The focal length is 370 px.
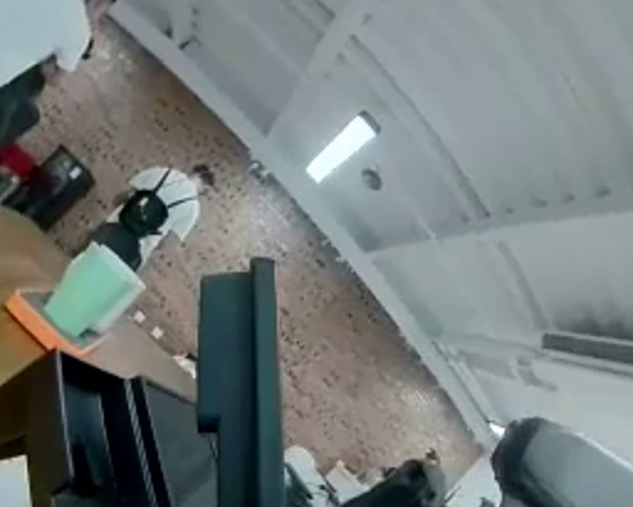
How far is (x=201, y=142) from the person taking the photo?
403.5cm

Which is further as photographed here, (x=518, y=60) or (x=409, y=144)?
(x=409, y=144)

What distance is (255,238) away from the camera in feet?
13.36

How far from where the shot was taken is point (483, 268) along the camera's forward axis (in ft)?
10.66

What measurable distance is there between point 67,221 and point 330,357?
10.661ft

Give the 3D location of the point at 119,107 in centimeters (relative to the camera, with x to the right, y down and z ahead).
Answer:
(-205.6, -168.4, 375.2)

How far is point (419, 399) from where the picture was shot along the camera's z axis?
449.8 cm

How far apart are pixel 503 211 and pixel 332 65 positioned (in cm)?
168.4

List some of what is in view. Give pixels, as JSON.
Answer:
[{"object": "telephone handset", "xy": [238, 471]}]

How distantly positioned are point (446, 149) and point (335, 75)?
41.12 inches

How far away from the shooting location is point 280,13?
283.8 cm

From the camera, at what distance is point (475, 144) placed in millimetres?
2547

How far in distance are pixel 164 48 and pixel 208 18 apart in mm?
860

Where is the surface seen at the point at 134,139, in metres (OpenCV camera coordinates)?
(-1.898, -1.303, 3.789)

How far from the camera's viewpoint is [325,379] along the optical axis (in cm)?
409.3

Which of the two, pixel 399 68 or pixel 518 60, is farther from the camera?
pixel 399 68

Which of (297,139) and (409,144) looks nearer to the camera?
(409,144)

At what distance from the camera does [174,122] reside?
395.5 centimetres
